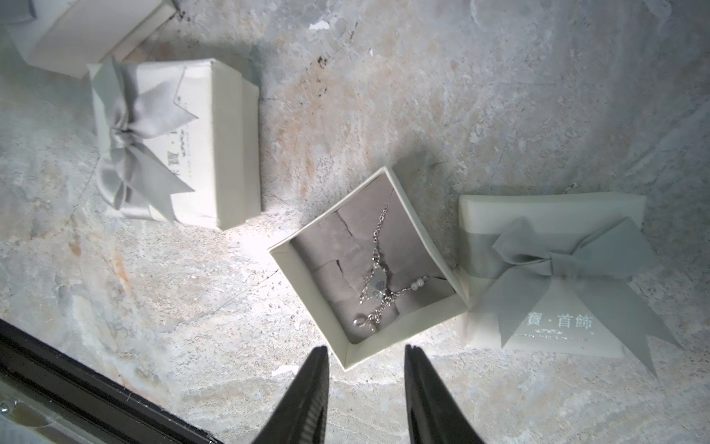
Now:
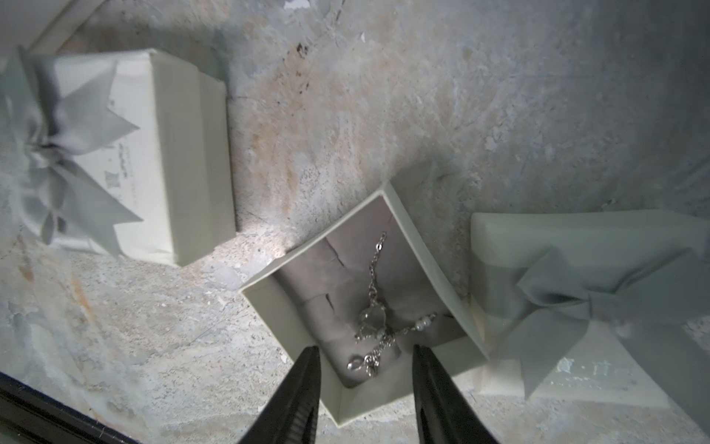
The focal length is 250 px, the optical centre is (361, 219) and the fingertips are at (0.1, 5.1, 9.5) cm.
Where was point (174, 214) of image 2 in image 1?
[219, 186]
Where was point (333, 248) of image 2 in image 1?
[343, 220]
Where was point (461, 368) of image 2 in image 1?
[448, 317]
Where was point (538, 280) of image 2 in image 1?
[510, 243]
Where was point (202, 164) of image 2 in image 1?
[240, 150]
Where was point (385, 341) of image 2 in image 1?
[385, 301]
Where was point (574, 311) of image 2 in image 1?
[539, 268]
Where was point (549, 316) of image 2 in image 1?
[519, 273]
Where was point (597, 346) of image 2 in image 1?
[560, 300]
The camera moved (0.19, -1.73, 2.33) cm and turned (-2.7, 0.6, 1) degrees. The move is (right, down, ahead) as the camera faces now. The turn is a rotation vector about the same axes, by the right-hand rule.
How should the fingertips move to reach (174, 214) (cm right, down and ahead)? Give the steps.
Match in image 1: (219, 186)
Lens distortion: small
With the camera's turn undone = (219, 186) rotated by (2.7, -0.6, -1) degrees = (214, 176)
Parallax in x = 214 - 174 = 40 px
Pixels from centre = 214 - 361 = -147 px
Depth = (focal length * move right - pixels from centre * move ahead) / parallax = (250 * 0.19 - (-147) * 2.33) / 40 = (47.5 - (-342.51)) / 40 = 390.01 / 40 = 9.8 cm
Right of the camera = (x - centre x) * depth / focal length = (174 - 361) * 9.8 / 250 = -7.3 cm
Down from the camera = (y - centre y) * depth / focal length = (214 - 219) * 9.8 / 250 = -0.2 cm
From the fingertips = (right, down, depth) - fingertips = (-7.3, -0.2, 9.8) - (0.1, 5.1, 9.5) = (-7.4, -5.3, 0.3) cm
Between the fingers? no
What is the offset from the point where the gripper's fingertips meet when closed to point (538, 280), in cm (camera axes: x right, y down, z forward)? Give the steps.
Match in image 1: (510, 243)
Lens distortion: small
With the camera's turn undone = (510, 243) rotated by (2.7, -0.6, -1) degrees = (506, 228)
Parallax in y = 228 - 280 = -52 px
Pixels from centre = 228 - 219 = 9 px
Depth = (focal length * move down - pixels from centre * move ahead) / parallax = (250 * (-1.73) - 9 * 2.33) / (-52) = (-432.5 - 20.97) / (-52) = -453.47 / (-52) = 8.7 cm
Right of the camera = (x - centre x) * depth / focal length = (538 - 361) * 8.7 / 250 = 6.2 cm
Down from the camera = (y - centre y) * depth / focal length = (280 - 219) * 8.7 / 250 = 2.1 cm
From the fingertips = (right, down, depth) - fingertips = (6.2, 2.1, 8.7) - (0.1, 5.1, 9.5) = (6.1, -3.0, -0.8) cm
Between the fingers? no
